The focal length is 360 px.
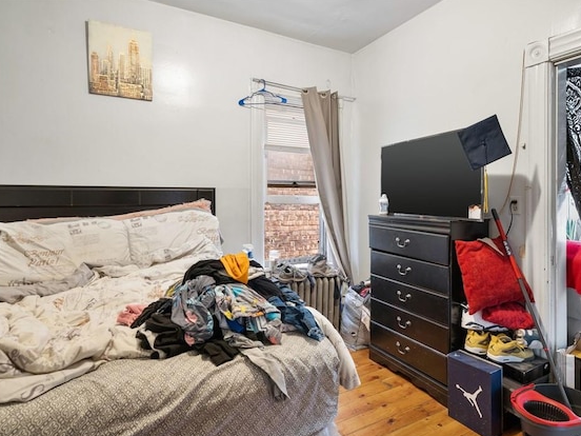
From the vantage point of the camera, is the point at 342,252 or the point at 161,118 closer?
the point at 161,118

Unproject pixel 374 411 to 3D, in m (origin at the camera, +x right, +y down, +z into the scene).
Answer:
(0.49, 1.12, 2.07)

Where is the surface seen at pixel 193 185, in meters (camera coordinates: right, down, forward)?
(-0.80, -0.26, 3.03)

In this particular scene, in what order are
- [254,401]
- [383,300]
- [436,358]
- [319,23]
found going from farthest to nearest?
1. [319,23]
2. [383,300]
3. [436,358]
4. [254,401]

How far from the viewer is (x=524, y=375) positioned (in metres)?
1.82

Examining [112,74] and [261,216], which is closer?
[112,74]

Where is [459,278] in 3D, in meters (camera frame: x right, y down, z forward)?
(1.01, 0.36, 2.11)

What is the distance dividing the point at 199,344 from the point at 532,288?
1.92 metres

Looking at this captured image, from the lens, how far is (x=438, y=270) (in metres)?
2.15

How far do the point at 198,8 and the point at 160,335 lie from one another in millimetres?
2624

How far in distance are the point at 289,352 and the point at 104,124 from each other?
2.25 m

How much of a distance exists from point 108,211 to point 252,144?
1.27 meters

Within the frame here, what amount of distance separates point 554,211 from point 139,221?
2.65 m

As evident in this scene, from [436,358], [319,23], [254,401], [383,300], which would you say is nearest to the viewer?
[254,401]

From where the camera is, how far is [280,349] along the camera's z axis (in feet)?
4.60

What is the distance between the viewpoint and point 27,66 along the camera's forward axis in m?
2.51

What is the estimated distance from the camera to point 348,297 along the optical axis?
309 cm

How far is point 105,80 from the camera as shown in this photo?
2713 mm

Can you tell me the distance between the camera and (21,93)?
2.49 meters

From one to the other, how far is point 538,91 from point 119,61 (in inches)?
111

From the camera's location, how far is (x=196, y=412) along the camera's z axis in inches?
47.5

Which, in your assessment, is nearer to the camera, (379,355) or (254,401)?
(254,401)

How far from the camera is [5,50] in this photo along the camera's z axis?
2.45 m
